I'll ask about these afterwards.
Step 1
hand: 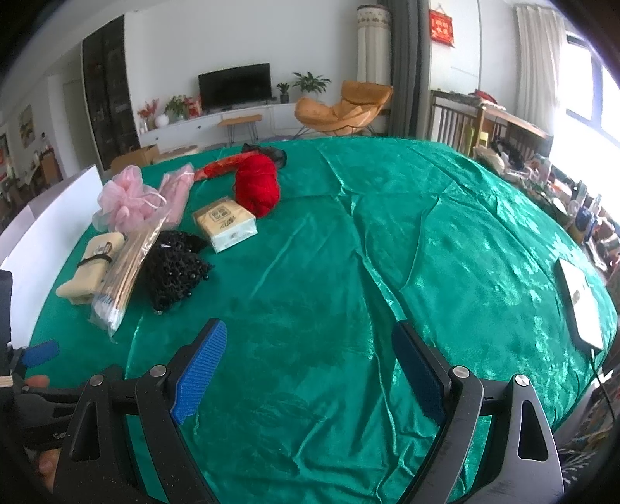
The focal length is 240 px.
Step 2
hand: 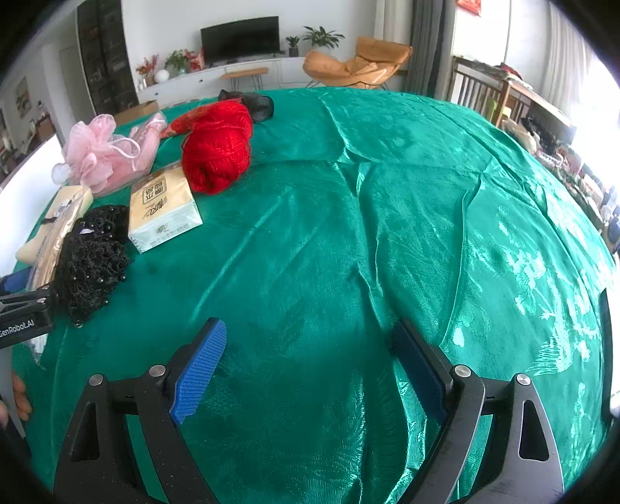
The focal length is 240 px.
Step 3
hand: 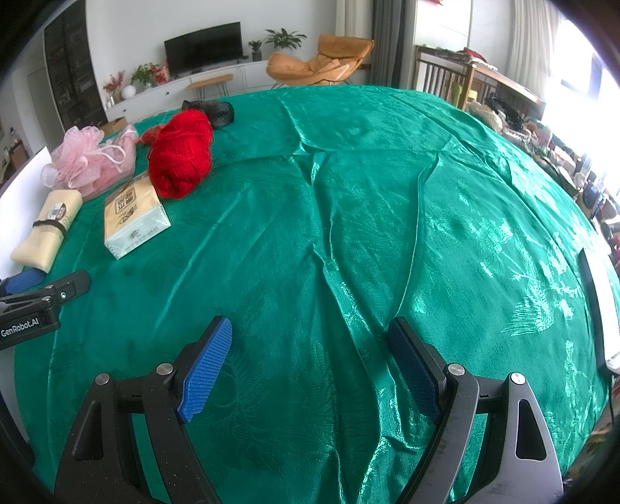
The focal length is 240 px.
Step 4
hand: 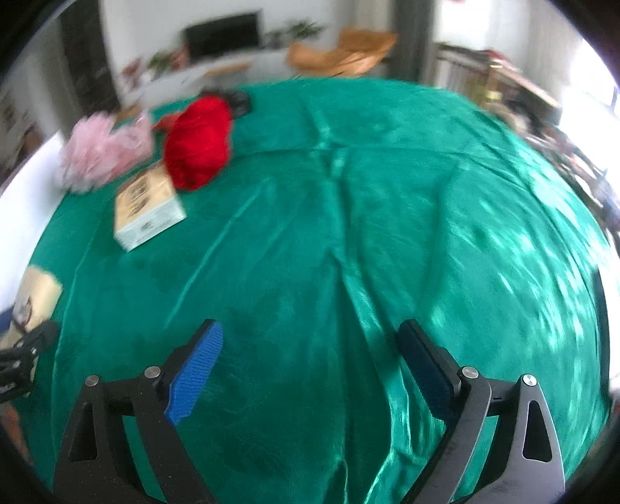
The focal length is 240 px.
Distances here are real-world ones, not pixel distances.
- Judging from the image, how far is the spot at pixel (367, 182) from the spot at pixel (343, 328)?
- 0.12 meters
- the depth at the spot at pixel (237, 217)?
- 0.16 meters
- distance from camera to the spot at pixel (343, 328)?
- 0.11 meters
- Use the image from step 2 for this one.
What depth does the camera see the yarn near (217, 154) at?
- 0.16 meters
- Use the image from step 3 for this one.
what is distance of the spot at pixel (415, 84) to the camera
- 1.63 meters
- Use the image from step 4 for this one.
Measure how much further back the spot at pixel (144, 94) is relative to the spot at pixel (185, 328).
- 1.70 meters
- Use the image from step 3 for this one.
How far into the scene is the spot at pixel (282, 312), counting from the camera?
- 0.12 meters
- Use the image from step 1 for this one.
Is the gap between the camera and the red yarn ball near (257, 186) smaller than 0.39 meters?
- Yes
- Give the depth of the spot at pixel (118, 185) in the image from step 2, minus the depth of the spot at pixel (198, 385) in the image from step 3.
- 0.13 meters
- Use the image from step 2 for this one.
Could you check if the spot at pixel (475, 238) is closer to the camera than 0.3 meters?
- Yes
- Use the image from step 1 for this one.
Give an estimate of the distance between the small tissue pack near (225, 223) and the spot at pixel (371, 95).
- 2.19 meters
